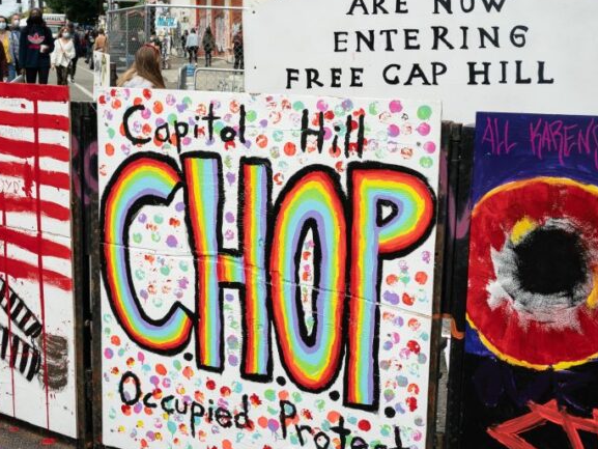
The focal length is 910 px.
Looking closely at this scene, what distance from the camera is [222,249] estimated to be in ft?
12.1

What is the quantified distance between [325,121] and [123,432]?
168 cm

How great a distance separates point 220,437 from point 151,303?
2.07 feet

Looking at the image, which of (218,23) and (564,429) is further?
(218,23)

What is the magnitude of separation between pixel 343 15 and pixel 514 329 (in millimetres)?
1639

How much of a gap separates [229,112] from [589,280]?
4.87 feet

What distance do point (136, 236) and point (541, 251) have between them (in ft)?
5.55

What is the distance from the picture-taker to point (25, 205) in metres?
4.15

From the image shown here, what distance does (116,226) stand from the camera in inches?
153

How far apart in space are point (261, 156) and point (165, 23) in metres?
14.2

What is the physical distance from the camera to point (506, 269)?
319 centimetres

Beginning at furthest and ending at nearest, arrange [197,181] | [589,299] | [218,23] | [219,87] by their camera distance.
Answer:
1. [218,23]
2. [219,87]
3. [197,181]
4. [589,299]

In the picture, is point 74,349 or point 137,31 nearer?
point 74,349

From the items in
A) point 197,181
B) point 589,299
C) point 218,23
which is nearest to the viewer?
point 589,299

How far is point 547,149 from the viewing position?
3057mm

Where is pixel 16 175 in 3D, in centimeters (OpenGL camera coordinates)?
(-130, 22, -415)

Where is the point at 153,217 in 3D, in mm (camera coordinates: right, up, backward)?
(-608, 30, -3807)

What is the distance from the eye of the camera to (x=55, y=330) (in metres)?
4.13

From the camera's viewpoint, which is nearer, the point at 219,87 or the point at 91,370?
the point at 91,370

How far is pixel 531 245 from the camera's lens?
314cm

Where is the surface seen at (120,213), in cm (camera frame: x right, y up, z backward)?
(-76, 5, -387)

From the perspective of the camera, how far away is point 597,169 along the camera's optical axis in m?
3.01

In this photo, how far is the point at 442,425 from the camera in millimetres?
4292
